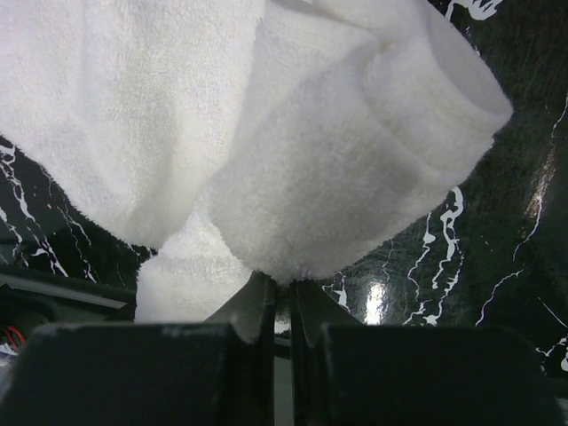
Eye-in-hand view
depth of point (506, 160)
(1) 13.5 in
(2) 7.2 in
2
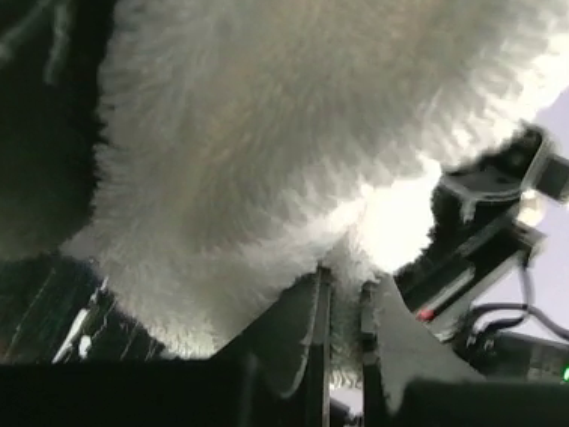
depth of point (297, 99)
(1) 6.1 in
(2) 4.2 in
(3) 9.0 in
2
